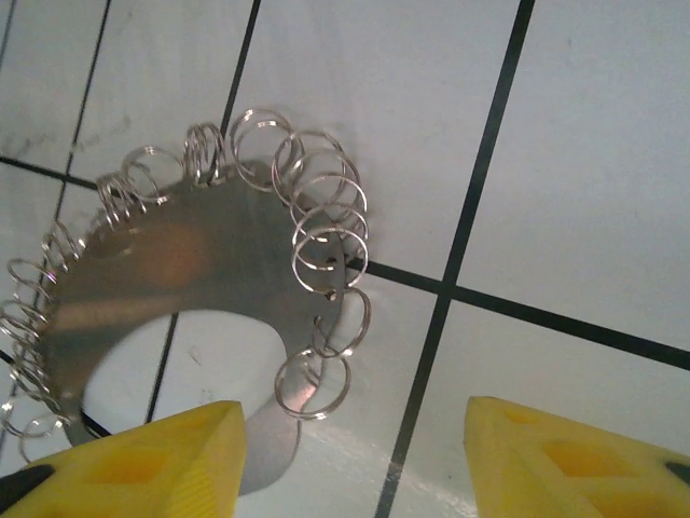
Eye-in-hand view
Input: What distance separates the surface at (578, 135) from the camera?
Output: 10.6 cm
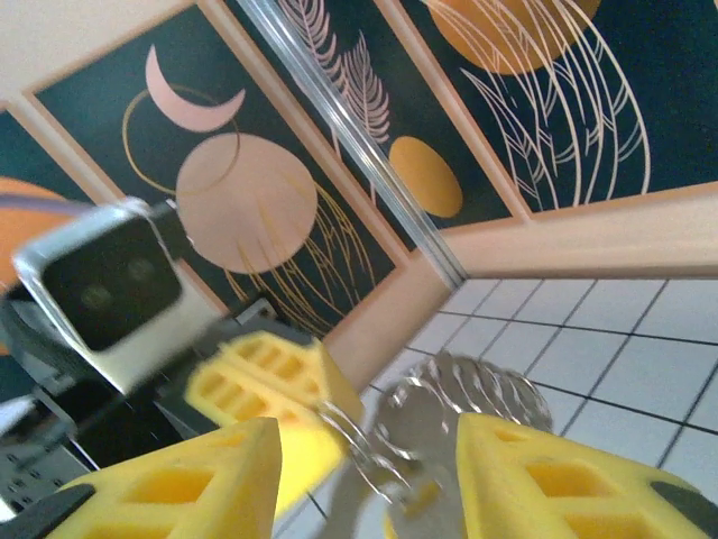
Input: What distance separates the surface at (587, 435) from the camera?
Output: 45.6 cm
